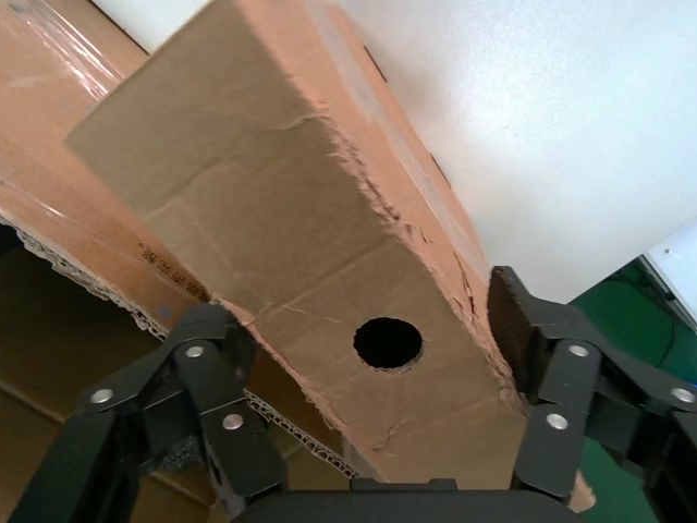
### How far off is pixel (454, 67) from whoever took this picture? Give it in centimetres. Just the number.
31.2

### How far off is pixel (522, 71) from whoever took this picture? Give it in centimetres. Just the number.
31.5

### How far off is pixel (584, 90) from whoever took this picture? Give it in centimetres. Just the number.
32.3

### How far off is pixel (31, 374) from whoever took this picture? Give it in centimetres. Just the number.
34.7

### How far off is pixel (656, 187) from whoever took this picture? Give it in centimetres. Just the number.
35.8

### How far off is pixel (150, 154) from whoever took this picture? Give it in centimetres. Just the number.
9.6

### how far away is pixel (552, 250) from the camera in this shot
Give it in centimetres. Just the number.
38.5

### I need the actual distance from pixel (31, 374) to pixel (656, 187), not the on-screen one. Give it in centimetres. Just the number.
48.9

